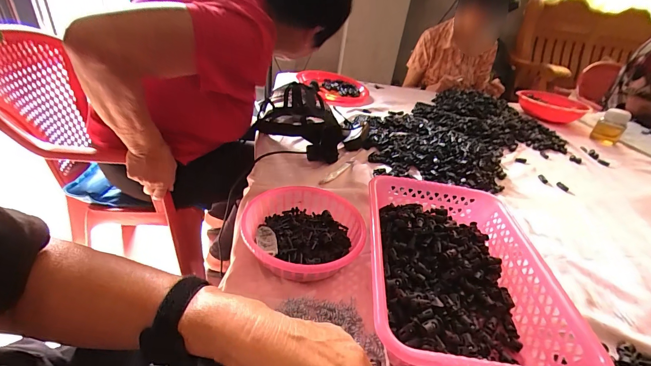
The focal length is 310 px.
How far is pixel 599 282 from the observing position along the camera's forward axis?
476mm

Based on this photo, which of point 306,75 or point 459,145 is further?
point 306,75

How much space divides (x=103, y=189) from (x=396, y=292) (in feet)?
2.453

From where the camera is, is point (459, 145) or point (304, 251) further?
point (459, 145)

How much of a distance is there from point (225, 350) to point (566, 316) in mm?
352

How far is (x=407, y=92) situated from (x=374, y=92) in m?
0.176

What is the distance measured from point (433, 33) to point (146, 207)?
4.345 feet

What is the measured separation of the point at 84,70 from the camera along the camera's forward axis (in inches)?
16.08

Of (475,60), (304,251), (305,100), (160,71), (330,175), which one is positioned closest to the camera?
(304,251)

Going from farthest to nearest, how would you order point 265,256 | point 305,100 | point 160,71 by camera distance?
1. point 305,100
2. point 160,71
3. point 265,256

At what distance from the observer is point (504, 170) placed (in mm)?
761

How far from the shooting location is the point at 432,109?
1026 millimetres

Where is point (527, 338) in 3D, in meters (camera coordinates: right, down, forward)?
(0.237, 0.183, 0.364)

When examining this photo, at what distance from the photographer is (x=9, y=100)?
0.606 m

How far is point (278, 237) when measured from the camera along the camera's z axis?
444 millimetres

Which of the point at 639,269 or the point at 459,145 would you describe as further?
the point at 459,145

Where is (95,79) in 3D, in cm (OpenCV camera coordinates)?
(-31.1, -14.0, 42.0)

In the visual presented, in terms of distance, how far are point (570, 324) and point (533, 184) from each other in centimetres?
48.0

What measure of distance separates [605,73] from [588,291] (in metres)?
1.655

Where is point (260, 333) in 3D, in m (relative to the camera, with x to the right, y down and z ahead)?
(-0.047, 0.109, 0.225)

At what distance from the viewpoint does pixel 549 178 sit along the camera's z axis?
749 millimetres

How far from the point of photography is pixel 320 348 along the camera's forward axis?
0.235 m

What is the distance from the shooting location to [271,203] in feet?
1.577
